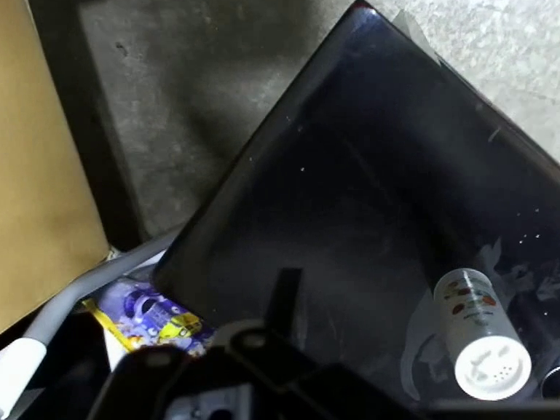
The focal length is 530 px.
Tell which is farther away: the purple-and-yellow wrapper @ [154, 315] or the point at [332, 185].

The purple-and-yellow wrapper @ [154, 315], it's more distant.

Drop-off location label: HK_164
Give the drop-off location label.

HK_164

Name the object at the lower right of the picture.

A white cylindrical container with a holed lid

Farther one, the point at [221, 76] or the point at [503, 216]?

The point at [221, 76] is the farther one.

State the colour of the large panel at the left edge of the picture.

It is tan.

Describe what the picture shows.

A view from above shows a glossy dark surface with a white shaker-like container on it, a colourful purple and yellow package beside it, a tan panel and a grey floor.

